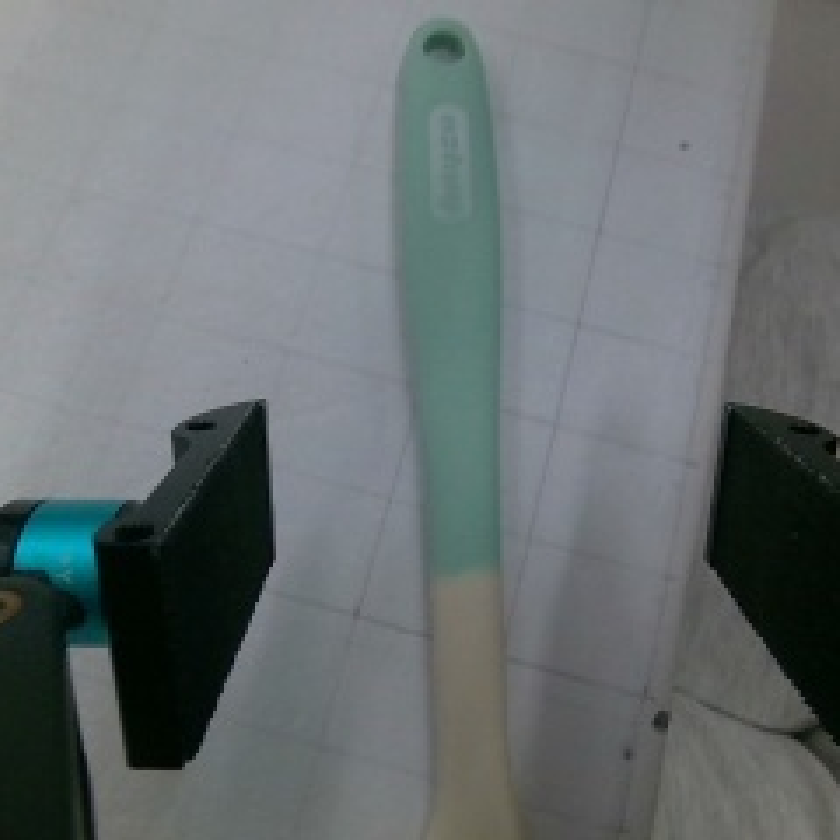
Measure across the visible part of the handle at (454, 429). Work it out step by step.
True size: about 1.4 cm
Opposite edges: (413, 431), (497, 427)
Apparent size = sqrt((497 - 413)^2 + (431 - 427)^2) = 84 px
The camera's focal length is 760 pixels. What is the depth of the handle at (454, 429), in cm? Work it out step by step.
Depth = focal length * true size / apparent size = 760 * 1.4 / 84 = 12.7 cm
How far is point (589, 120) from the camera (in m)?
0.149
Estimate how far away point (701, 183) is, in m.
0.146
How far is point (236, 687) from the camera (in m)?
0.117
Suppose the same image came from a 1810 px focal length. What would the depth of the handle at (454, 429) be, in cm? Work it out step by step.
Depth = focal length * true size / apparent size = 1810 * 1.4 / 84 = 30.2 cm
